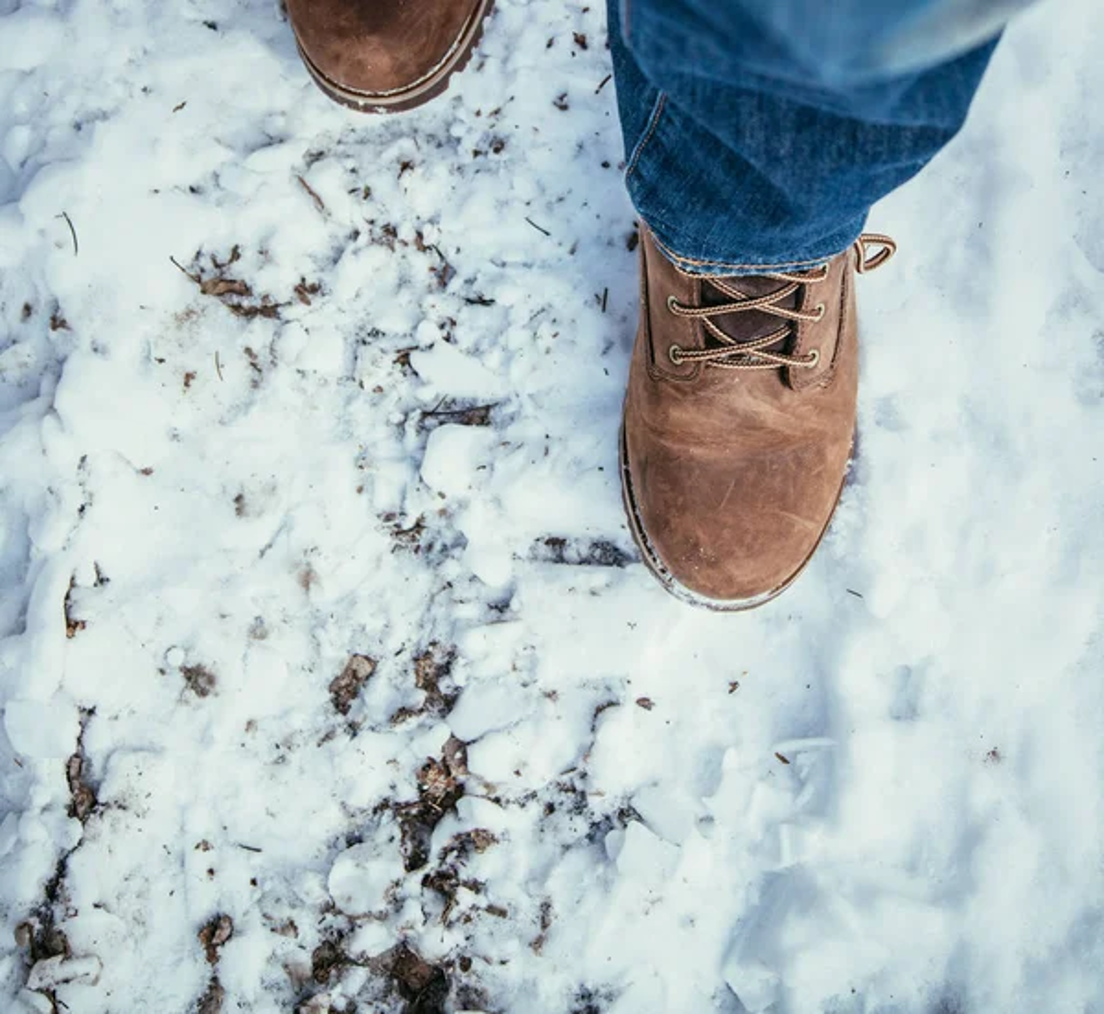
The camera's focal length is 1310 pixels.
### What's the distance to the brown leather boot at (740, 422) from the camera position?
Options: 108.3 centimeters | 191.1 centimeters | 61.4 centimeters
61.4 centimeters

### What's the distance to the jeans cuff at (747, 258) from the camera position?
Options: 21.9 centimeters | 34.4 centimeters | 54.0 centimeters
54.0 centimeters

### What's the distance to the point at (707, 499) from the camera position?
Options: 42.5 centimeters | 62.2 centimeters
62.2 centimeters

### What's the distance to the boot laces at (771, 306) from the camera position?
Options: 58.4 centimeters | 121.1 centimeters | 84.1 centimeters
58.4 centimeters

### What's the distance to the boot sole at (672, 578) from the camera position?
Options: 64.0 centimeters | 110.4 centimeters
64.0 centimeters

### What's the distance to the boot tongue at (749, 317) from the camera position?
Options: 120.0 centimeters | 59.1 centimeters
59.1 centimeters

